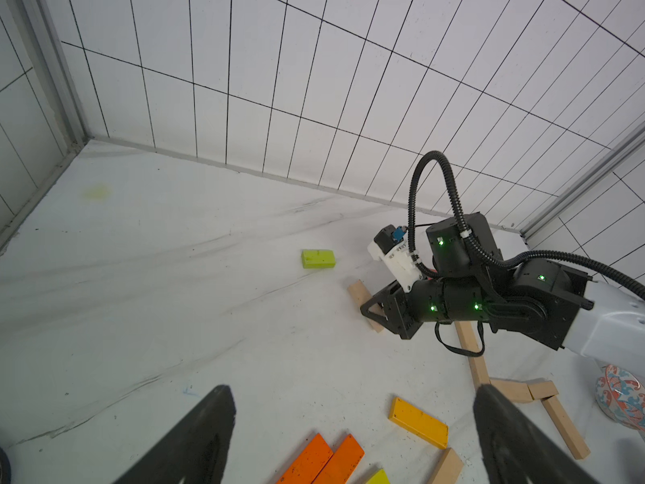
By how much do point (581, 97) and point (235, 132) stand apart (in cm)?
73.6

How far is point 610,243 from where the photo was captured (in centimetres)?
63.2

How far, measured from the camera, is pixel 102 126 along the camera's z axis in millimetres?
557

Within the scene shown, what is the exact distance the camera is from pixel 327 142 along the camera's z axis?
1.953ft

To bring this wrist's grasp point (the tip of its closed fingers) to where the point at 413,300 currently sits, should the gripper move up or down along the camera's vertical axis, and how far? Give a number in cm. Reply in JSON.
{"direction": "down", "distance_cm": 2.6}

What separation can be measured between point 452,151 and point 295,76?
1.266ft

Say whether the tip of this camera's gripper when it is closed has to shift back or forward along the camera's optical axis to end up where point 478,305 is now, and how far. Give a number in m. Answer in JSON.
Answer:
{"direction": "forward", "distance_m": 0.212}

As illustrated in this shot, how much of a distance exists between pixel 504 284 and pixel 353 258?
29.3 centimetres

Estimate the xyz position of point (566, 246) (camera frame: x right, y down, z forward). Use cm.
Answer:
(72.0, 1.3, 73.4)

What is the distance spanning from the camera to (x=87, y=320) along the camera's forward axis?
1.203 feet

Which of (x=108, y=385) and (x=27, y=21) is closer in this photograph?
(x=108, y=385)

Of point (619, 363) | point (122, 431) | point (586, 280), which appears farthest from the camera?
point (122, 431)

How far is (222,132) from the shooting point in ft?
1.875

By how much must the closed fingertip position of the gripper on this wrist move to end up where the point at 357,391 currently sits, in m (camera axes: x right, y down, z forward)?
(0.044, 0.157, 0.306)

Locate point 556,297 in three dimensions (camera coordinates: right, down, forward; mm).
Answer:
(226, 50, 241)

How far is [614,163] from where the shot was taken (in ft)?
2.081

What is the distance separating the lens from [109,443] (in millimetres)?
306

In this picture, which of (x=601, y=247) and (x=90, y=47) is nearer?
(x=90, y=47)

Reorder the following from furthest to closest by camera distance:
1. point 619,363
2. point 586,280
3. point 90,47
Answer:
point 90,47
point 586,280
point 619,363

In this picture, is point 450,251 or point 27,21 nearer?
point 450,251

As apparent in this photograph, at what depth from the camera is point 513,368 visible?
19.74 inches

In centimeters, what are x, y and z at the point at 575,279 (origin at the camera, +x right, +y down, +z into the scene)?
(26.7, 3.7, 26.2)

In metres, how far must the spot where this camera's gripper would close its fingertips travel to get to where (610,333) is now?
0.282

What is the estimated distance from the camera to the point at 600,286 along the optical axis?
248 millimetres

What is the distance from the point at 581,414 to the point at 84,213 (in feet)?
3.068

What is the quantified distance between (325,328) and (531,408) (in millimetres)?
406

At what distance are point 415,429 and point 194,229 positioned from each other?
45.2 centimetres
